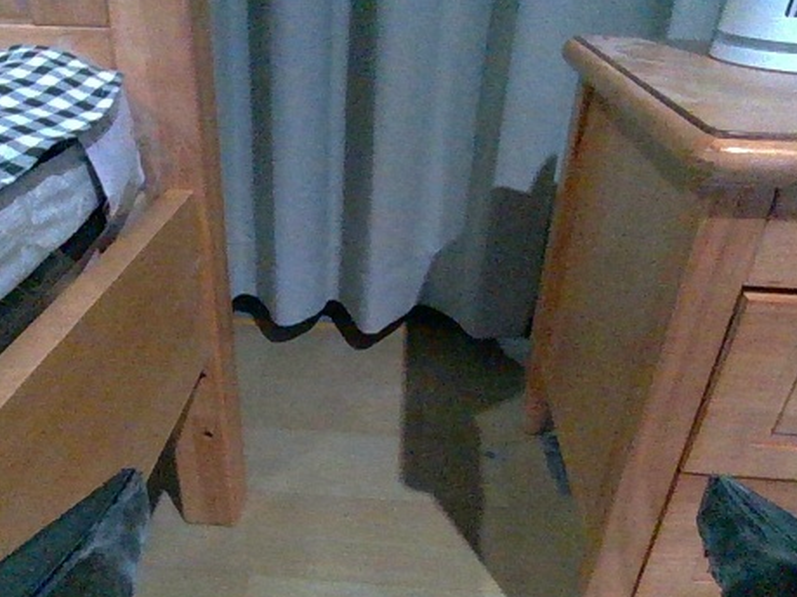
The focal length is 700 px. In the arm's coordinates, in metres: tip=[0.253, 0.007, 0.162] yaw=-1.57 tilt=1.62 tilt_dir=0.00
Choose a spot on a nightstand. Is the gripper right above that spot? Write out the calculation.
Nightstand: at (674, 273)
Going straight down, the gripper lands: below the picture
Gap right in the picture ≈ 0.193 m
Gap up in the picture ≈ 0.324 m
Picture right, in the arm's axes = (cos(yaw), sin(yaw)) = (cos(-1.57), sin(-1.57)) = (0.001, -1.000)
Picture up, in the arm's axes = (-sin(yaw), cos(yaw)) = (1.000, 0.001)
Move = gap right × picture right + gap up × picture up = 0.193 × (0.001, -1.000) + 0.324 × (1.000, 0.001) = (0.324, -0.193) m
Goal = tip + move = (0.253, 0.007) + (0.324, -0.193) = (0.577, -0.186) m
Distance to move = √(0.324² + (-0.193)²) = 0.377 m
Lined up (within 0.02 m)? 0.377 ≥ 0.02, so no
